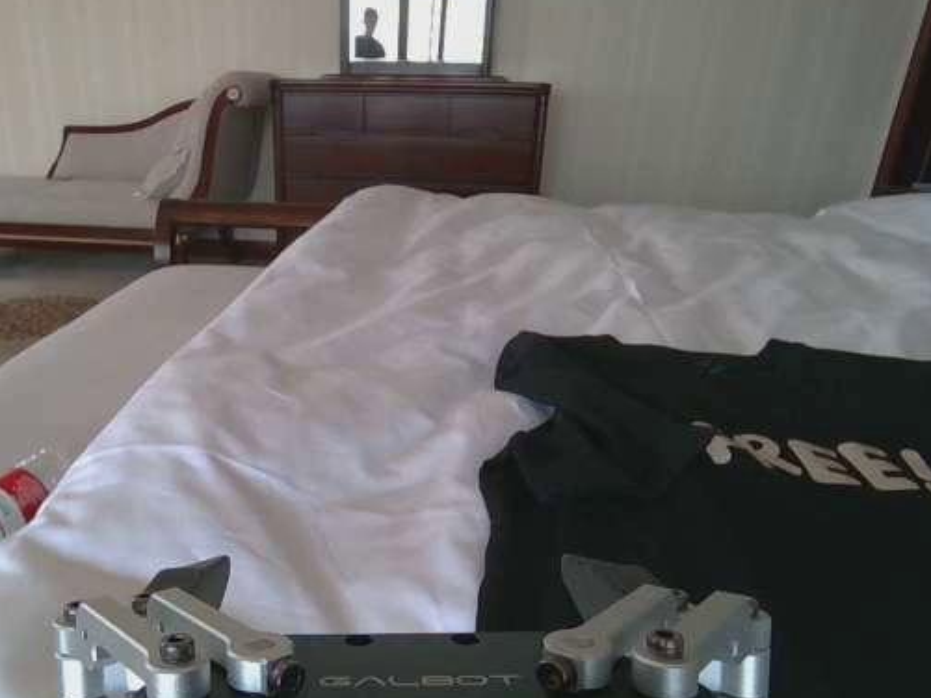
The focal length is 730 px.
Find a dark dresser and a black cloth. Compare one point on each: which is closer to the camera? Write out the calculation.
Dark dresser: at (448, 134), depth ≈ 305.9 cm
Black cloth: at (777, 476), depth ≈ 50.1 cm
Comparison: 50.1 < 305.9
Answer: black cloth
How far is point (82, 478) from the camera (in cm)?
43.7
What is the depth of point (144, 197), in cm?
312.3
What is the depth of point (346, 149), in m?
3.129
